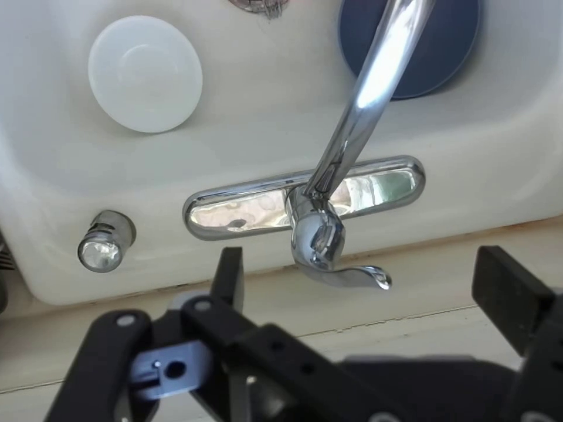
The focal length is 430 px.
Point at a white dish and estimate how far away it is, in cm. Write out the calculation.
Position in the image: (146, 74)
Edge pixels: (106, 113), (184, 35)
Apparent span = √((184 − 106)² + (113 − 35)²) = 110 px
Physical span ≈ 13.7 cm
Depth = focal length × physical span / apparent span = 430 × 13.7 / 110 = 53.6 cm
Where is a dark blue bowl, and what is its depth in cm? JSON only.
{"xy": [441, 53], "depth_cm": 53.0}
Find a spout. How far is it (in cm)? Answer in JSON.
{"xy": [368, 97], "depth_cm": 30.0}
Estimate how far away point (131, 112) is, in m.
0.543
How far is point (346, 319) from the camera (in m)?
0.428
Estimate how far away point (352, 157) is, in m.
0.351
